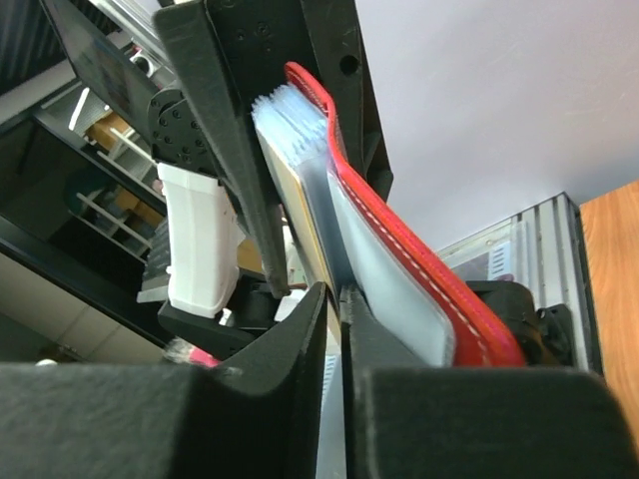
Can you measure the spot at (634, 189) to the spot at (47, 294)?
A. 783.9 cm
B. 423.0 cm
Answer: B
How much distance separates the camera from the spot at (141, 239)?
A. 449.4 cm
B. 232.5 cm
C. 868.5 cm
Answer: A
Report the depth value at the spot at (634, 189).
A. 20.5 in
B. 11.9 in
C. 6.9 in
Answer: A
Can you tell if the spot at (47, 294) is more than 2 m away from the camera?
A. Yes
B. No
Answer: A
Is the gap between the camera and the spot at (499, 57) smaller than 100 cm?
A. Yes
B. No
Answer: A
